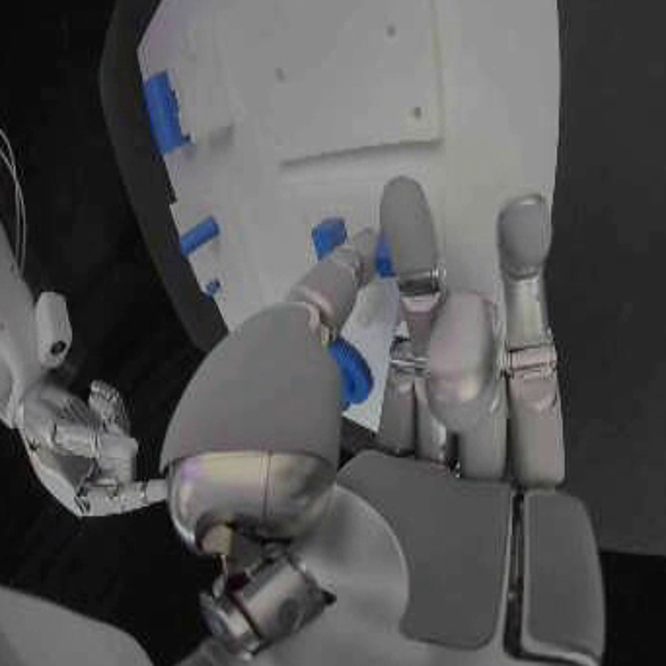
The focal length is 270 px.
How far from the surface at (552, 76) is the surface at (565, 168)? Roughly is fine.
Approximately 3cm.
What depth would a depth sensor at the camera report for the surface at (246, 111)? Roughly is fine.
Estimated at 15cm.
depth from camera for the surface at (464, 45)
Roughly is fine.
Looks like 7cm.
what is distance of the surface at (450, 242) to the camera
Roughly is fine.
That's 12cm.
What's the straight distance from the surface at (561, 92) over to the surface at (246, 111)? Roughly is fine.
~19cm
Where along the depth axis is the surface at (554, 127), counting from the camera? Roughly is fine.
The surface at (554, 127) sits about 6cm away.
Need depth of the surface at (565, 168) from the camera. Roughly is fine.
The surface at (565, 168) sits about 7cm away.
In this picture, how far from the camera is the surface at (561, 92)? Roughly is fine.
I'd say 6cm.
